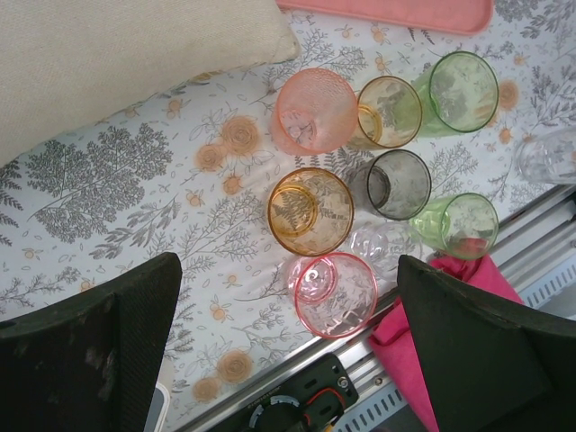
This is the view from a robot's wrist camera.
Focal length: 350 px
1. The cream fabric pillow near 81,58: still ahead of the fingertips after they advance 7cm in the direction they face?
Yep
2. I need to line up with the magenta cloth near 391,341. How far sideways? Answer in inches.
Roughly 4.9in to the right for the magenta cloth near 391,341.
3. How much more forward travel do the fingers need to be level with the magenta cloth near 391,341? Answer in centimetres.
Roughly 7.5cm.
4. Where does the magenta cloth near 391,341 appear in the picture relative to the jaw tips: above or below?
In the picture, the magenta cloth near 391,341 is below the jaw tips.
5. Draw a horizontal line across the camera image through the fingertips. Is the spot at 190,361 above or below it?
In the camera image, the spot at 190,361 is below the fingertips.
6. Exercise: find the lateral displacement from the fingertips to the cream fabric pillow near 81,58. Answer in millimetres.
About 154mm to the left.
